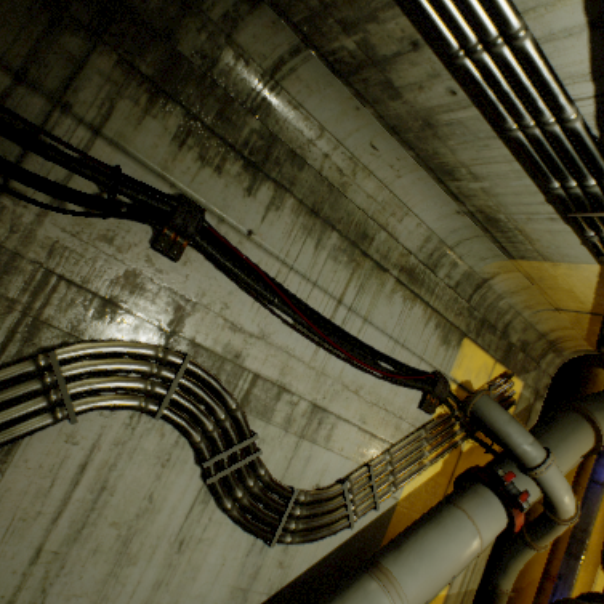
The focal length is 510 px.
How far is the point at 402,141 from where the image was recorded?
378 cm

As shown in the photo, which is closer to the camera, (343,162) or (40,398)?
(40,398)

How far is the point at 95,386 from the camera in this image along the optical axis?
302cm

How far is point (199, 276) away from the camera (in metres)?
3.43

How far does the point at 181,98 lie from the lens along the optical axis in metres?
3.20

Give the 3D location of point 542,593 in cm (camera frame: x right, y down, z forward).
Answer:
(316, 383, 703)

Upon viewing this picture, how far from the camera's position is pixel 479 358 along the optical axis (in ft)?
17.9

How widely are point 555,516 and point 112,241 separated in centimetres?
485

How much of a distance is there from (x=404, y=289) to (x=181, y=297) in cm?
213

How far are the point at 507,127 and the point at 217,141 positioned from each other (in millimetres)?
1802

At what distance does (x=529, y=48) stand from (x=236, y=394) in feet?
9.03

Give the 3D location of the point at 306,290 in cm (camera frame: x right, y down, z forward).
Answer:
(3, -10, 398)

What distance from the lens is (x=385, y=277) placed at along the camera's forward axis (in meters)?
4.48

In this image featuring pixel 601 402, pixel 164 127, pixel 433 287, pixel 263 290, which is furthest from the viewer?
pixel 601 402

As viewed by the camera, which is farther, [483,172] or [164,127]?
[483,172]

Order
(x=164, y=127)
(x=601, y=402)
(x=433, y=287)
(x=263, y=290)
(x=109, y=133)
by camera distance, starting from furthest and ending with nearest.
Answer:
(x=601, y=402) > (x=433, y=287) > (x=263, y=290) > (x=164, y=127) > (x=109, y=133)

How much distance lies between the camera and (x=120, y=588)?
3.37 metres

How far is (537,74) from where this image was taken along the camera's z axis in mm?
2515

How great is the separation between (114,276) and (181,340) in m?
0.62

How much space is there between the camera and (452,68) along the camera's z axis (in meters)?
2.88

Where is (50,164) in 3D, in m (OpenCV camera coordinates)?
(-1.41, -0.78, 2.80)

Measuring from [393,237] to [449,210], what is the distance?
522 millimetres

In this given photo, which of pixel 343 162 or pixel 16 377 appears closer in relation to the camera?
pixel 16 377
